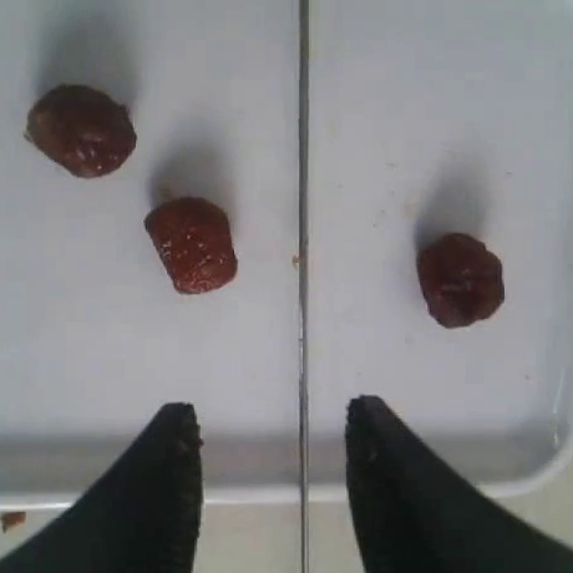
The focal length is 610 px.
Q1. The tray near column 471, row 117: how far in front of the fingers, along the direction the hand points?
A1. about 11.3 centimeters

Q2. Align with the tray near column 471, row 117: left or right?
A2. right

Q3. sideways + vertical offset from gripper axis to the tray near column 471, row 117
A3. right: 7.0 centimeters, up: 5.0 centimeters

